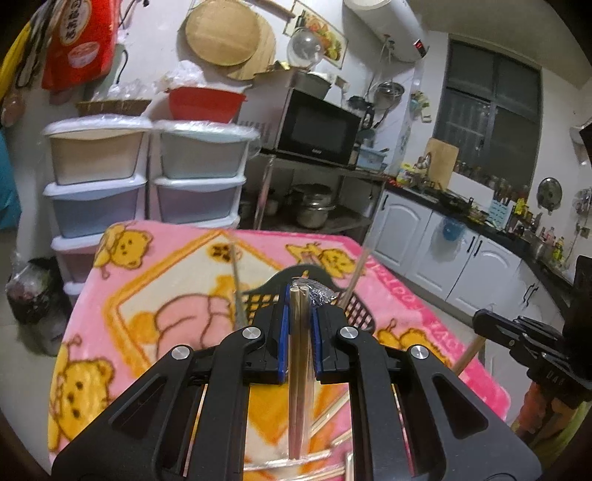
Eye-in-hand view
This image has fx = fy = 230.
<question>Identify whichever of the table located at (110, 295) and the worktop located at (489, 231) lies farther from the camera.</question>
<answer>The worktop.</answer>
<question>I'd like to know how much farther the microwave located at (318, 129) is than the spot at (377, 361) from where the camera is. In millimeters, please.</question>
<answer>Roughly 800 mm.</answer>
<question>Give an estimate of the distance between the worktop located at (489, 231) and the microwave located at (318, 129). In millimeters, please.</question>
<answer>Roughly 1347 mm.</answer>
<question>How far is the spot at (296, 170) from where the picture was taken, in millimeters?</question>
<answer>Roughly 1459 mm.</answer>
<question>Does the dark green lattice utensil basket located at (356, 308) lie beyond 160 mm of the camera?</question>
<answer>Yes.</answer>
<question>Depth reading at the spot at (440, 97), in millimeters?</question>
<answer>Roughly 1598 mm.</answer>
